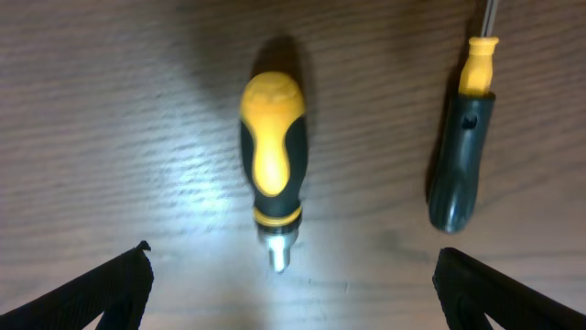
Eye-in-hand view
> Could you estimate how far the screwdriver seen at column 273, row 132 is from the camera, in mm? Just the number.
113
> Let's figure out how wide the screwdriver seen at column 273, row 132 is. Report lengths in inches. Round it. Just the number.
1
